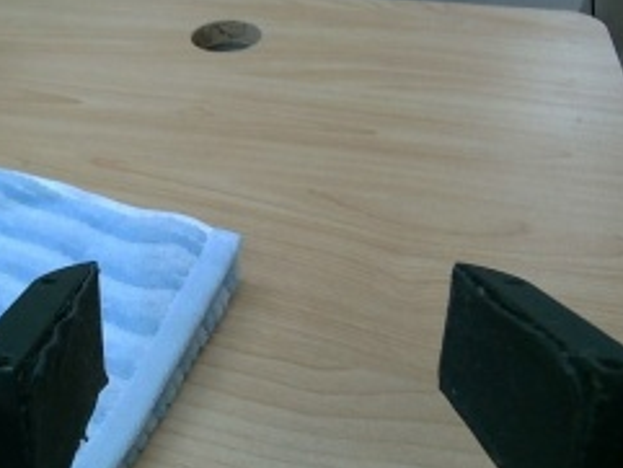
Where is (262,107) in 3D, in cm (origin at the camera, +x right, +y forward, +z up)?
(-2.9, 32.9, 7.3)

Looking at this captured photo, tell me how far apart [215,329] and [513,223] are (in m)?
0.142

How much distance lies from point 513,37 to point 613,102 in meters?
0.087

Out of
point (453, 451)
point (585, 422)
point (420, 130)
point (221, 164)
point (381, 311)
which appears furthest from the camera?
point (420, 130)

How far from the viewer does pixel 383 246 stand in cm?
25.1

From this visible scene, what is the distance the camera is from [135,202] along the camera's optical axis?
263 millimetres

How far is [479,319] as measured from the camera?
0.299 ft

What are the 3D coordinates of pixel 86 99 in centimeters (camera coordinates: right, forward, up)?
(-13.7, 32.9, 8.2)

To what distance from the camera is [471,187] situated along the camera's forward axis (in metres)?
0.284

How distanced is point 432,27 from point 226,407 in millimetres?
319

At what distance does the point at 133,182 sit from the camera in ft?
0.901

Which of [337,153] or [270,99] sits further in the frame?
[270,99]

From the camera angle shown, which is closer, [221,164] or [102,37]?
[221,164]

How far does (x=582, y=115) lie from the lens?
33.4cm

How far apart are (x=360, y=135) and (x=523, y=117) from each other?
91mm

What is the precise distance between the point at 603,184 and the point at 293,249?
15.4 cm

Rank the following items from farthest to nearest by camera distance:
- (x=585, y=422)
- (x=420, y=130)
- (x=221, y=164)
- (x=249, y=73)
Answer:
(x=249, y=73) → (x=420, y=130) → (x=221, y=164) → (x=585, y=422)

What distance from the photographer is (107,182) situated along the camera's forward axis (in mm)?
274

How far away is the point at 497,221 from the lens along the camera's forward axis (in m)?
0.267

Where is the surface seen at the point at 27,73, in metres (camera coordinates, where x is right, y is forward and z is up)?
(-0.186, 0.350, 0.106)

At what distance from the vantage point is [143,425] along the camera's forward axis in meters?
0.167

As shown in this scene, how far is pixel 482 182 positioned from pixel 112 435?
0.207m

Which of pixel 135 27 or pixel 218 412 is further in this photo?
pixel 135 27
